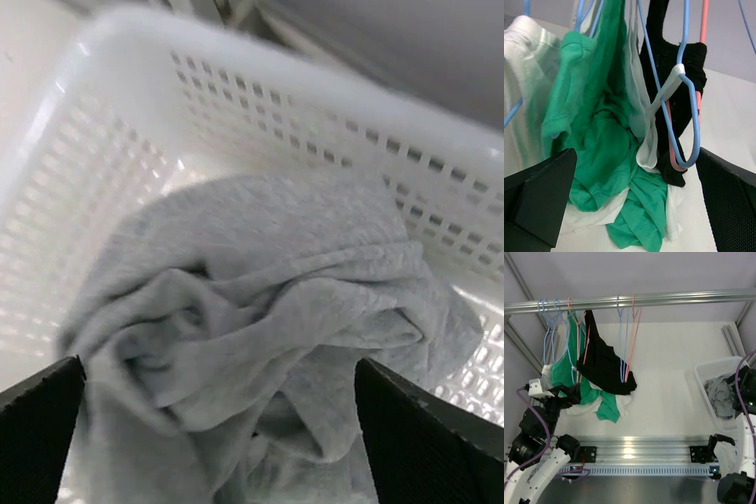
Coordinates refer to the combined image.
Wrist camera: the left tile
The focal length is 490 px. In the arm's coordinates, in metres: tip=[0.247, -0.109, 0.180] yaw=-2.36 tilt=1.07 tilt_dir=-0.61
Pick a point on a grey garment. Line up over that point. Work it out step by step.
Grey garment: pixel (253, 369)
Where the gripper would land: (228, 365)
Offset right in the picture ≈ 0.006 m
Offset up in the picture ≈ -0.001 m
Picture right, in the arm's axes = (cos(yaw), sin(yaw)) = (cos(-2.36), sin(-2.36)) = (-0.710, -0.704)
Picture up, in the arm's axes = (-sin(yaw), cos(yaw)) = (0.704, -0.710)
Move = offset right × picture right + offset up × picture up = 0.006 × (-0.710, -0.704) + (-0.001) × (0.704, -0.710) = (-0.005, -0.004) m
Goal = tip + move = (0.247, -0.109) + (-0.005, -0.004) = (0.242, -0.113) m
Distance to move = √((-0.005)² + (-0.004)²) = 0.006 m
Lined up already (within 0.02 m)? 0.006 < 0.02, so yes
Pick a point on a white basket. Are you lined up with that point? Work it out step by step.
White basket: pixel (352, 132)
Where the gripper would land: (228, 365)
Offset right in the picture ≈ 0.041 m
Offset up in the picture ≈ 0.115 m
Picture right, in the arm's axes = (cos(yaw), sin(yaw)) = (cos(-2.36), sin(-2.36)) = (-0.710, -0.704)
Picture up, in the arm's axes = (-sin(yaw), cos(yaw)) = (0.704, -0.710)
Move = offset right × picture right + offset up × picture up = 0.041 × (-0.710, -0.704) + 0.115 × (0.704, -0.710) = (0.052, -0.111) m
Goal = tip + move = (0.247, -0.109) + (0.052, -0.111) = (0.299, -0.220) m
Distance to move = √(0.052² + (-0.111)²) = 0.123 m
Lined up (within 0.02 m)? 0.123 ≥ 0.02, so no
